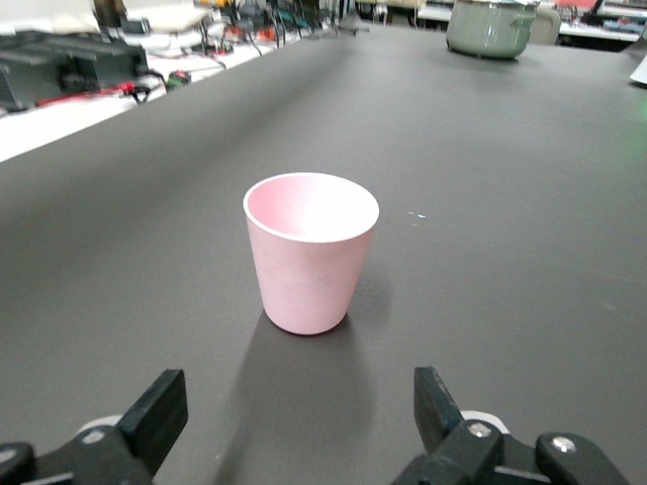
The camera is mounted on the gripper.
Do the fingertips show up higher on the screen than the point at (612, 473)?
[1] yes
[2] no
[1] yes
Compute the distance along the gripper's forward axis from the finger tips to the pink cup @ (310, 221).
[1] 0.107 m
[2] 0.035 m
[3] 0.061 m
[1] 0.107 m
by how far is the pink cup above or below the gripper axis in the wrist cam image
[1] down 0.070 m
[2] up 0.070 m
[2] up 0.070 m
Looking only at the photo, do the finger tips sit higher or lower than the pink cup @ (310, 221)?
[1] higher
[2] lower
[2] lower
